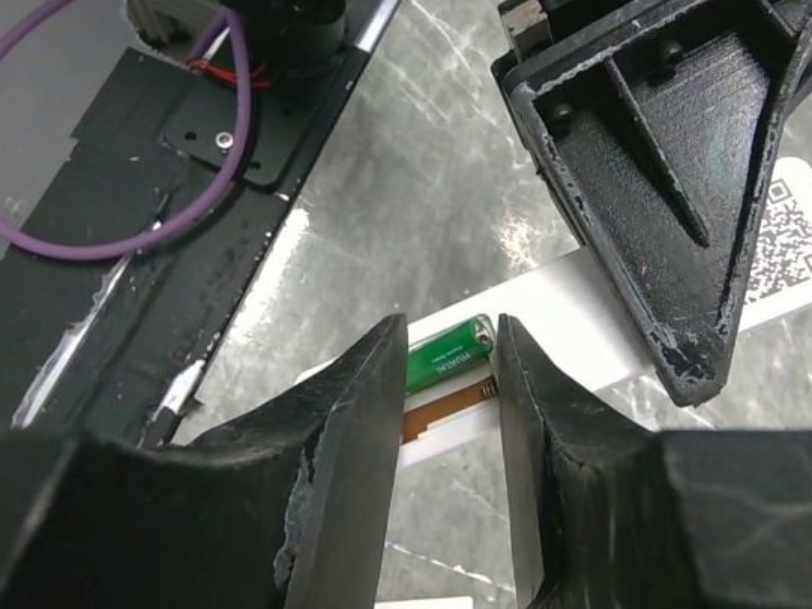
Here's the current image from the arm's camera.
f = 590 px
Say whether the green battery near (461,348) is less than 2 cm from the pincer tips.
Yep

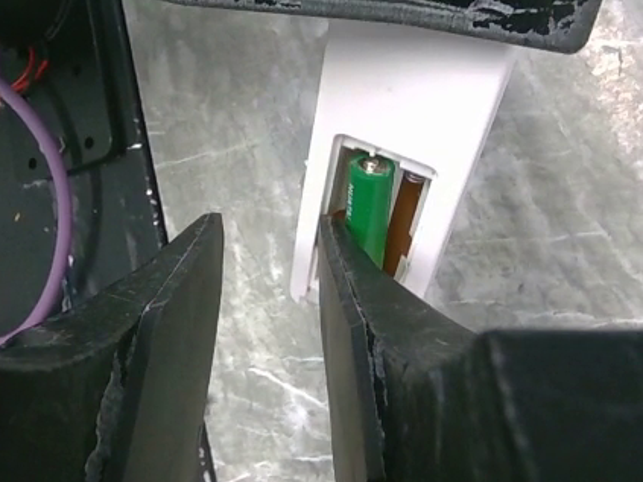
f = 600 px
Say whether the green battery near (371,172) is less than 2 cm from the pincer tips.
Nope

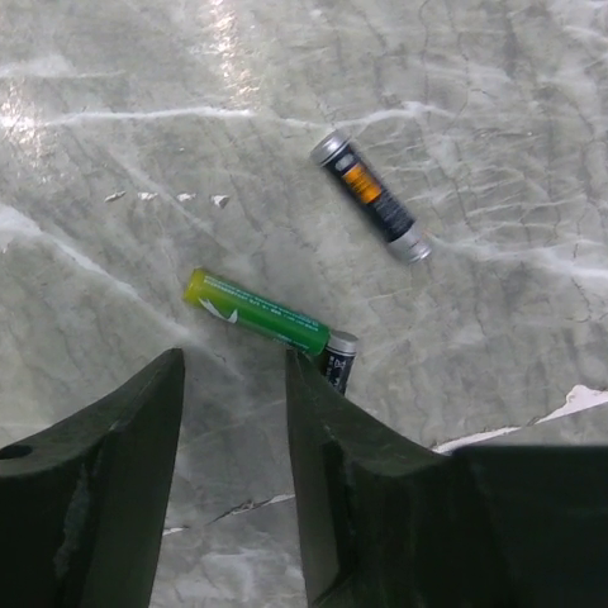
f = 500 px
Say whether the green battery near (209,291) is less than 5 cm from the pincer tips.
Yep

